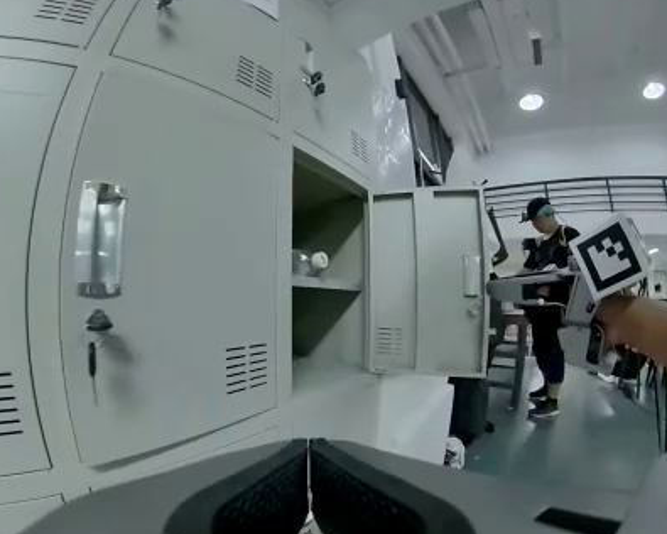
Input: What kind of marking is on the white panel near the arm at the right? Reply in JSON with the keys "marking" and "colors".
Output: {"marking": "square fiducial-style marker", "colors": ["black", "white"]}
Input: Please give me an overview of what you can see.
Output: I'm facing a wall of light grey lockers, one of which stands open with a bottle-like item with a white cap inside. To the right, a person in dark clothes and a cap is standing further back, and someone's arm is visible at the edge near a black-and-white marker. My gripper's dark fingers are at the bottom of the view.
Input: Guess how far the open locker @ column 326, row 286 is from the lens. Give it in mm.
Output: Looking through the camera, the open locker @ column 326, row 286 is about 541 mm away.
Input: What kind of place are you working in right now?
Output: I'm in a bright indoor room with white walls, right in front of a bank of light grey lockers.
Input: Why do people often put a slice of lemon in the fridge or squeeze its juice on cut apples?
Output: Lemon juice is acidic and slows the browning of cut apples, while a lemon slice can help freshen the smell of a fridge.
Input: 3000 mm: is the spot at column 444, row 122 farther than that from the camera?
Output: Yes
